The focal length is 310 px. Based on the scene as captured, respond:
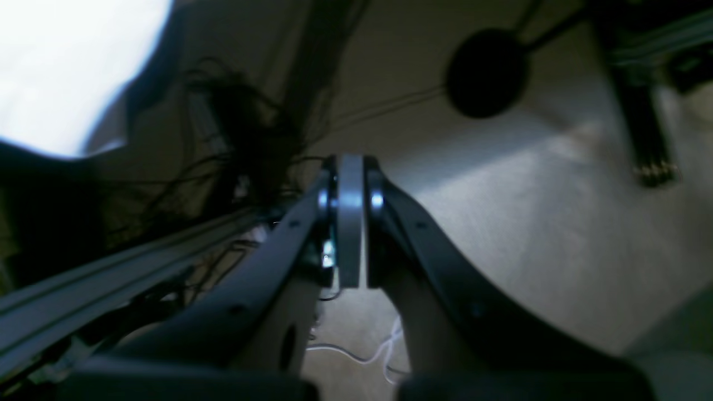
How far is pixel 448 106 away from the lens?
796 mm

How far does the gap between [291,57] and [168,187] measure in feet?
1.604

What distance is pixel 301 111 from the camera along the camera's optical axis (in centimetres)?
80.9

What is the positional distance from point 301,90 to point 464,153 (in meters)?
0.463

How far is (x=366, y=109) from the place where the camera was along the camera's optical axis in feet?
2.637

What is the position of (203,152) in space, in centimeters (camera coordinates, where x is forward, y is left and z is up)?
(82.7, 41.9, 13.2)

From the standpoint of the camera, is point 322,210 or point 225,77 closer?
point 322,210

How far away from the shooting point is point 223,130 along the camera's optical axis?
81.9 cm

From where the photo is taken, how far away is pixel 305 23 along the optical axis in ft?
2.547

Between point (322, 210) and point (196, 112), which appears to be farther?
point (196, 112)

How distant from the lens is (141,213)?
0.856 m

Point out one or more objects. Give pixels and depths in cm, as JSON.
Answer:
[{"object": "floor", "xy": [556, 222], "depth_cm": 82.8}]

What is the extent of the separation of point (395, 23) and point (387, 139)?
0.954ft

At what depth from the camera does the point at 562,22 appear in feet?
2.489

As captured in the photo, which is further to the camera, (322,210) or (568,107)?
(568,107)

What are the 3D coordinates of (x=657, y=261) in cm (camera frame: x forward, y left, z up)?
(83.6, -83.3, -16.8)

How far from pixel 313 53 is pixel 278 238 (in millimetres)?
815

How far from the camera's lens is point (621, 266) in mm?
840
